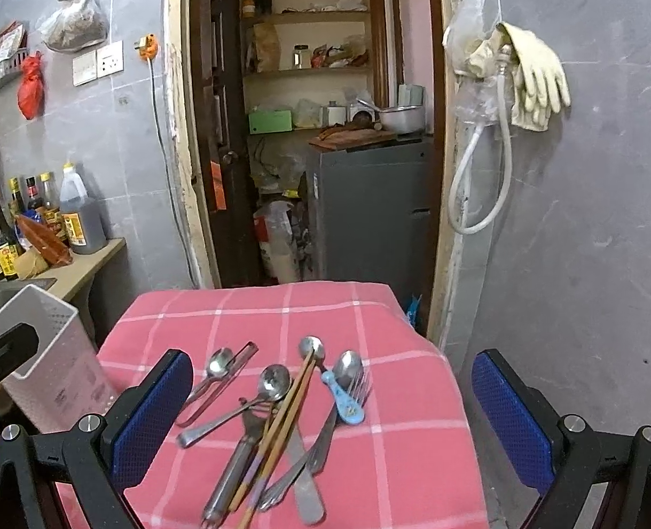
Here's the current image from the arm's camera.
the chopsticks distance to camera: 290 mm
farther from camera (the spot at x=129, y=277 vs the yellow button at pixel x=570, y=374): not in the image
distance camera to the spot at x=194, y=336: 438 mm
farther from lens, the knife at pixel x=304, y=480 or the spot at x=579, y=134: the spot at x=579, y=134
